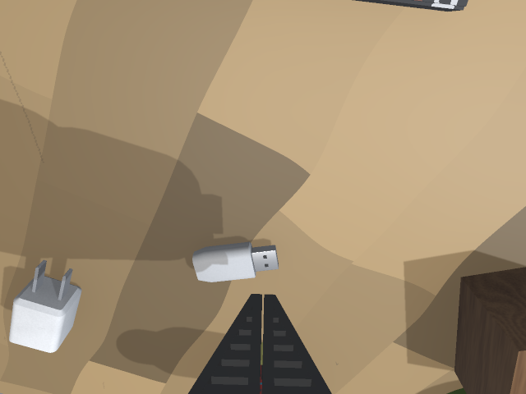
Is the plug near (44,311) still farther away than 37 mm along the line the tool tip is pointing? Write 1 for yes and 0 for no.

0

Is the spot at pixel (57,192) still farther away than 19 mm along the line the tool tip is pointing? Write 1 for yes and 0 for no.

1

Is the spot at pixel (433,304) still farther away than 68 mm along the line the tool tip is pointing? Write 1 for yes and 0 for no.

0

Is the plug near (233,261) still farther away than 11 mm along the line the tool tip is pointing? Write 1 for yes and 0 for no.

1

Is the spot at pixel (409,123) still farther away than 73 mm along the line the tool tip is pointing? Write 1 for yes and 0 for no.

0

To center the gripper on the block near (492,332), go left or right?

Going by the photo, right.

